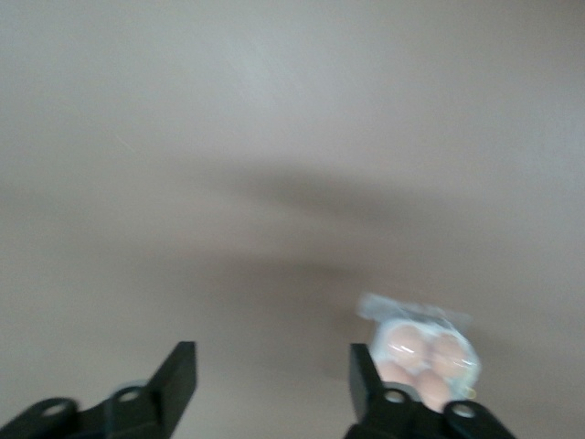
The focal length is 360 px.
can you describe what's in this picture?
two black gripper fingers reach in from the bottom of the view, over a plain greyish-beige surface with soft, blurry shadows. near the right finger there's a clear plastic package holding several rounded, pinkish-tan items.
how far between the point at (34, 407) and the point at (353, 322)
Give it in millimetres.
357 millimetres.
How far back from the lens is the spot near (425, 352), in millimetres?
398 millimetres.
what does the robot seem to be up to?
maybe reaching for or moving a wrapped package
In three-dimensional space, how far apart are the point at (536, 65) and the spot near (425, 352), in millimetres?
319 millimetres.
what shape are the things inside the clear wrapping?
they look rounded, kind of like eggs or balls.
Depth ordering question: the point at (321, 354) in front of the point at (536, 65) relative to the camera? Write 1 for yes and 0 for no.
0
